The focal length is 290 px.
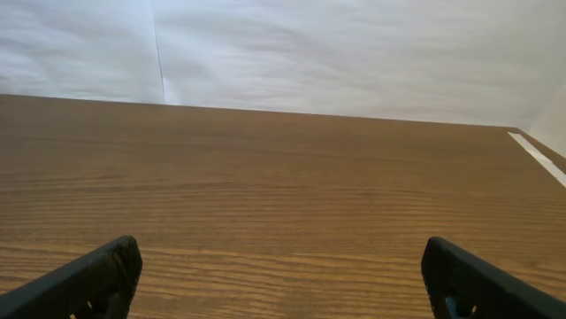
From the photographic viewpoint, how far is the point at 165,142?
497 millimetres

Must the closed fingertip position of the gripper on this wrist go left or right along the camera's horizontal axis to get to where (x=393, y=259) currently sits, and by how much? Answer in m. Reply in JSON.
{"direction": "right", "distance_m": 0.126}

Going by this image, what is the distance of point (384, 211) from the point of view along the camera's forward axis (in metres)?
0.39

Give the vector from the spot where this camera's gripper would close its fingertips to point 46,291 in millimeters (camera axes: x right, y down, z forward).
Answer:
(-54, -1, -34)

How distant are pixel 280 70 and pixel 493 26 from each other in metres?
0.41

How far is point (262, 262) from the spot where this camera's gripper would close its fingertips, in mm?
220

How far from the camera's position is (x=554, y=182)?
48.7 centimetres

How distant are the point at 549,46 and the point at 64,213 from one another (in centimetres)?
86.7

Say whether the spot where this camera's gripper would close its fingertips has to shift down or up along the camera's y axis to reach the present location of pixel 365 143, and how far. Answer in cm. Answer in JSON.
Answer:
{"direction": "up", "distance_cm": 6.8}

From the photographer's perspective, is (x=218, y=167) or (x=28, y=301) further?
(x=218, y=167)

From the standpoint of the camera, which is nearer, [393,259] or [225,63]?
[393,259]

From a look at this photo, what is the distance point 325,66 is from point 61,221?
0.50m

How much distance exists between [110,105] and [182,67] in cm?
17.5

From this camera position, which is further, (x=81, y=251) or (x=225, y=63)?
(x=225, y=63)

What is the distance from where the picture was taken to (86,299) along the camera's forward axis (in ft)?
0.24

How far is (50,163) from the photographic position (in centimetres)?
42.1

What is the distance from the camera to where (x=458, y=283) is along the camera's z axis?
7.8 centimetres

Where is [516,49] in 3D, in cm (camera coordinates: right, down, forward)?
(46.3, -22.4, 56.8)

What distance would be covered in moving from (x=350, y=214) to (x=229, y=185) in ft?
0.56

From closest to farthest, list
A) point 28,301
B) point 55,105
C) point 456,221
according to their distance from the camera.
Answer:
1. point 28,301
2. point 456,221
3. point 55,105

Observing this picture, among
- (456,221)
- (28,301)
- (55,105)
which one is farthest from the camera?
(55,105)

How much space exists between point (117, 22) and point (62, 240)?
0.42m

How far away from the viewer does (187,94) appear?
61.3cm

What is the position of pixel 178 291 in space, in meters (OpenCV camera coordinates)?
(-0.097, 0.120, 0.269)

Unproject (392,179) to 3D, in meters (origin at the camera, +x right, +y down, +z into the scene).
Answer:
(0.174, 0.026, 0.456)

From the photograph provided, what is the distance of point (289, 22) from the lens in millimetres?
538

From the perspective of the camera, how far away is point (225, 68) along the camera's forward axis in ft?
1.92
